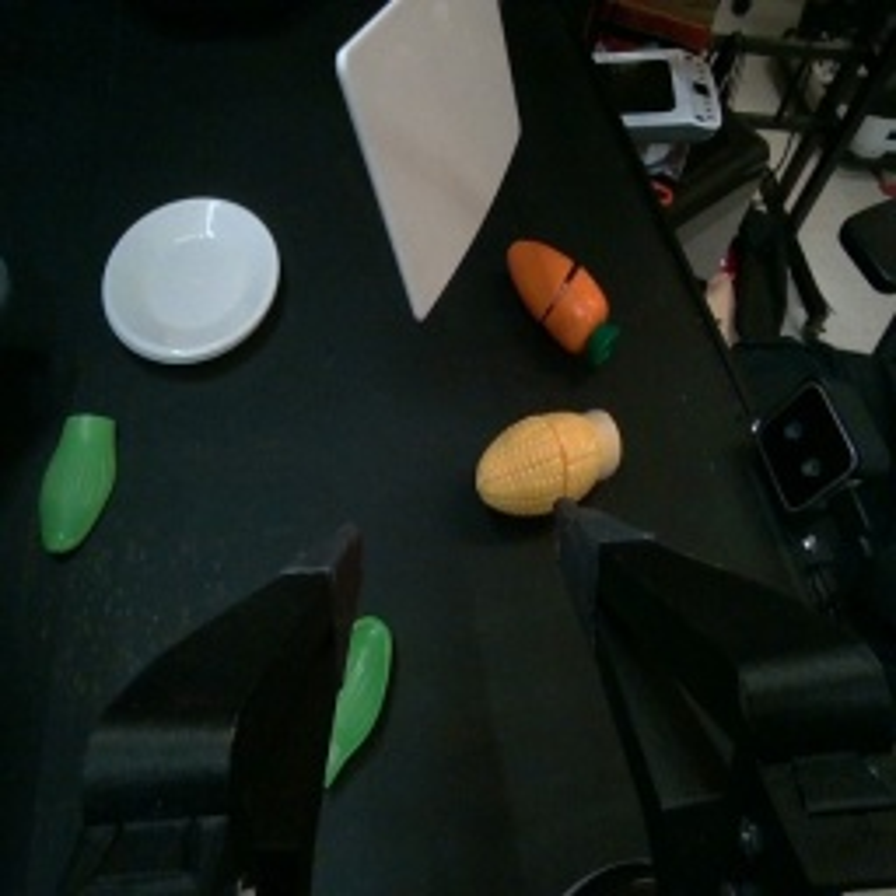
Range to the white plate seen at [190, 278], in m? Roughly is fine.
0.34 m.
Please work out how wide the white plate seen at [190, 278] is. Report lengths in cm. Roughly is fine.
10 cm.
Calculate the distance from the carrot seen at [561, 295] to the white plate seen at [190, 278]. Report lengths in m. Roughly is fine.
0.23 m.
